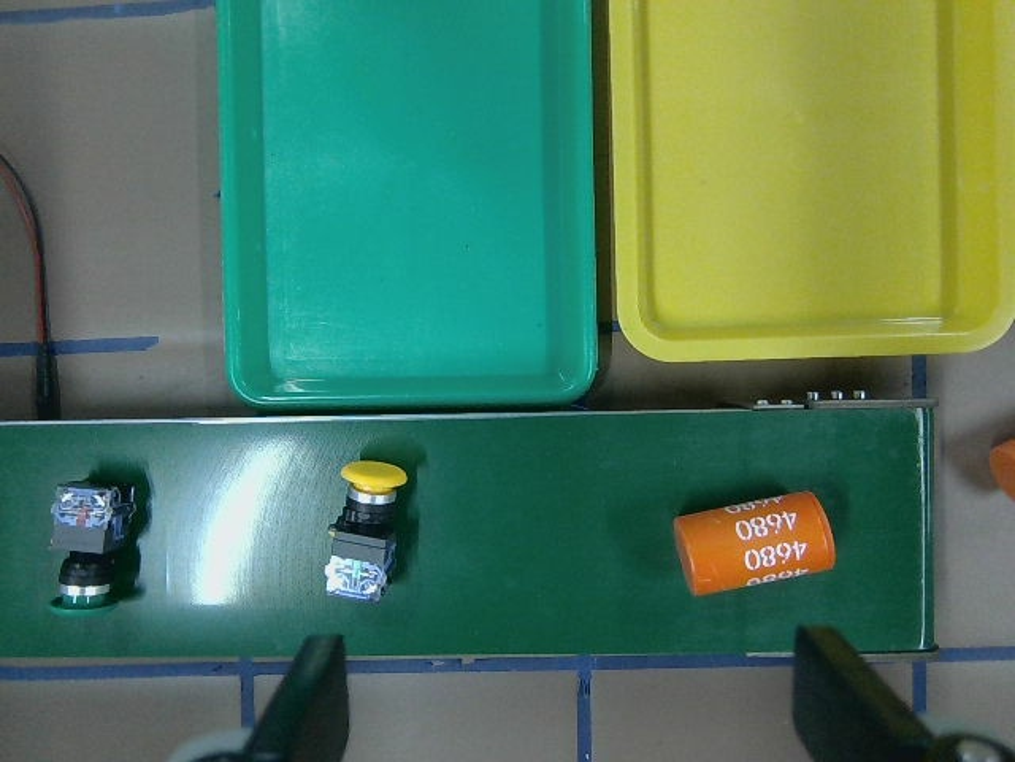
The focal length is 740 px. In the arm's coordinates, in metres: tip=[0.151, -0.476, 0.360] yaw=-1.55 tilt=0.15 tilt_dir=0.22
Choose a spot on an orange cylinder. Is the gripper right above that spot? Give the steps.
Orange cylinder: pixel (773, 538)
Spot straight below the gripper: (547, 490)
Error right in the picture ≈ 0.131 m
Error up in the picture ≈ -0.030 m
Picture right, in the arm's axes = (cos(yaw), sin(yaw)) = (cos(-1.55), sin(-1.55)) = (0.021, -1.000)
Picture up, in the arm's axes = (-sin(yaw), cos(yaw)) = (1.000, 0.021)
Move = error right * picture right + error up * picture up = 0.131 * (0.021, -1.000) + (-0.030) * (1.000, 0.021) = (-0.027, -0.132) m
Goal = tip + move = (0.151, -0.476) + (-0.027, -0.132) = (0.124, -0.608) m
Length of the move = sqrt((-0.027)^2 + (-0.132)^2) = 0.135 m
Lined up (within 0.02 m)? 0.135 >= 0.02, so no
